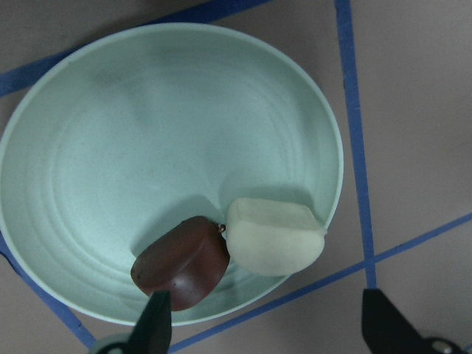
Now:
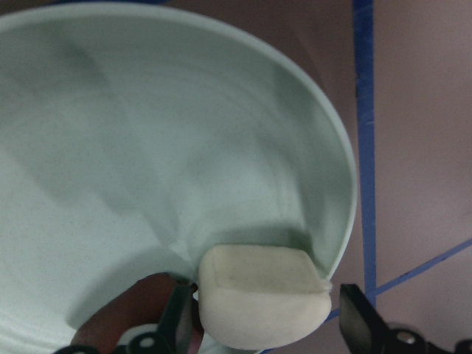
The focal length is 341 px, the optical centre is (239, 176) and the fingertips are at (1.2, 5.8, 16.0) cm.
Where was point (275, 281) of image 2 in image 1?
[282, 220]
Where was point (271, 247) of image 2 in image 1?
[281, 202]
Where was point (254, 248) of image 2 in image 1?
[268, 201]
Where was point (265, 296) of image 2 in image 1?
[274, 228]
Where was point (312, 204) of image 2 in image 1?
[311, 170]
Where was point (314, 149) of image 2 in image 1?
[311, 124]
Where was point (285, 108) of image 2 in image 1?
[289, 93]
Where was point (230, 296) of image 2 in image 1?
[248, 227]
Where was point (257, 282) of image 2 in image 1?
[268, 219]
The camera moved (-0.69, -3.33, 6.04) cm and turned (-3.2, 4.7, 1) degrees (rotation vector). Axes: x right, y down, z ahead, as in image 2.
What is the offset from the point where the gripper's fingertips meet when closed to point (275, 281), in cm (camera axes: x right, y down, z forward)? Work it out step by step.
Match in image 1: (282, 220)
Lens distortion: small
Corrected for the turn = (282, 220) rotated by (3.2, -4.7, -1) degrees = (254, 200)
Disparity in y = 200 - 281 = -81 px
Pixels from centre = 200 - 176 = 24 px
Depth = (focal length * move down - pixels from centre * move ahead) / disparity = (341 * (-3.33) - 24 * 6.04) / (-81) = (-1135.53 - 144.96) / (-81) = -1280.49 / (-81) = 15.8 cm
Right of the camera = (x - centre x) * depth / focal length = (275 - 239) * 15.8 / 341 = 1.7 cm
Down from the camera = (y - centre y) * depth / focal length = (281 - 176) * 15.8 / 341 = 4.9 cm
From the fingertips = (right, down, depth) - fingertips = (1.7, 4.9, 15.8) - (1.2, 5.8, 16.0) = (0.5, -0.9, -0.2) cm
Is that point where the fingertips would close? yes
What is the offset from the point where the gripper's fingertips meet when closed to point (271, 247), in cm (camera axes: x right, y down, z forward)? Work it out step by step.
Match in image 1: (281, 202)
Lens distortion: small
Corrected for the turn = (281, 202) rotated by (3.2, -4.7, -1) degrees = (253, 182)
Disparity in y = 182 - 247 = -65 px
Pixels from centre = 182 - 176 = 6 px
Depth = (focal length * move down - pixels from centre * move ahead) / disparity = (341 * (-3.33) - 6 * 6.04) / (-65) = (-1135.53 - 36.24) / (-65) = -1171.77 / (-65) = 18.0 cm
Right of the camera = (x - centre x) * depth / focal length = (271 - 239) * 18.0 / 341 = 1.7 cm
Down from the camera = (y - centre y) * depth / focal length = (247 - 176) * 18.0 / 341 = 3.7 cm
From the fingertips = (right, down, depth) - fingertips = (1.7, 3.7, 18.0) - (1.2, 5.8, 16.0) = (0.5, -2.1, 2.0) cm
Is that point where the fingertips would close? no
